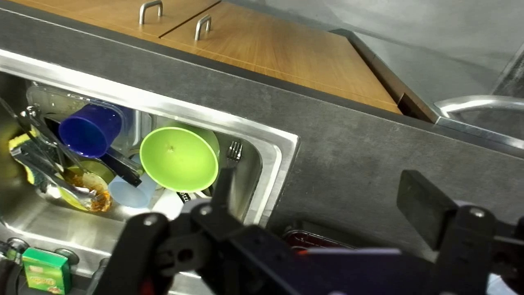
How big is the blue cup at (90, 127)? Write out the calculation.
True span ~ 9.4 cm
Edges: (74, 151), (104, 107)
Span in pixels = sqrt((104 - 74)**2 + (151 - 107)**2) = 53 px
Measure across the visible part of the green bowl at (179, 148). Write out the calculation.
True span ~ 14.6 cm
Edges: (140, 155), (217, 159)
Span in pixels = sqrt((217 - 140)**2 + (159 - 155)**2) = 77 px
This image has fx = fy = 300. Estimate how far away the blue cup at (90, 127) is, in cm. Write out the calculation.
Distance = focal length * true span / span in pixels = 300 * 9.4 / 53 = 53.2 cm
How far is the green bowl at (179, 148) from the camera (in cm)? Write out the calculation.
Distance = focal length * true span / span in pixels = 300 * 14.6 / 77 = 56.9 cm
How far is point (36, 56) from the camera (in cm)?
41.7
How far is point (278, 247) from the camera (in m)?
0.087
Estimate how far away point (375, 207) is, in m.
0.497
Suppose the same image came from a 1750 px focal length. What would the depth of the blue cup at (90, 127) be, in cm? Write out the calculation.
Distance = focal length * true span / span in pixels = 1750 * 9.4 / 53 = 310.4 cm
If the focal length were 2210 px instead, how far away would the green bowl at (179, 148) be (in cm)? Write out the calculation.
Distance = focal length * true span / span in pixels = 2210 * 14.6 / 77 = 419.0 cm
